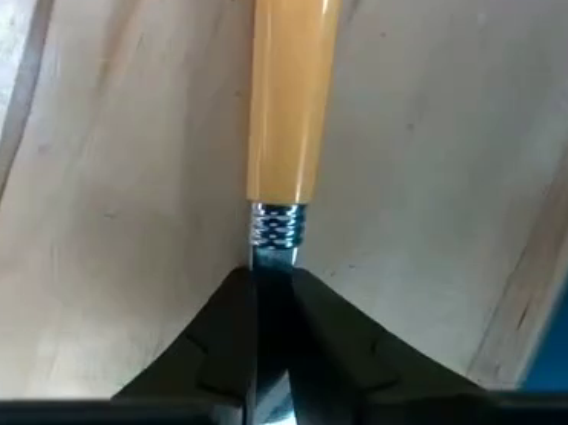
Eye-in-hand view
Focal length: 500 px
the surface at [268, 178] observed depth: 9.3 centimeters
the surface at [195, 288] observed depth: 10.3 centimeters
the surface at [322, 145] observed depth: 10.3 centimeters
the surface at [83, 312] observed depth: 9.7 centimeters
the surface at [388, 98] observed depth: 10.4 centimeters
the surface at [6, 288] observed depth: 9.1 centimeters
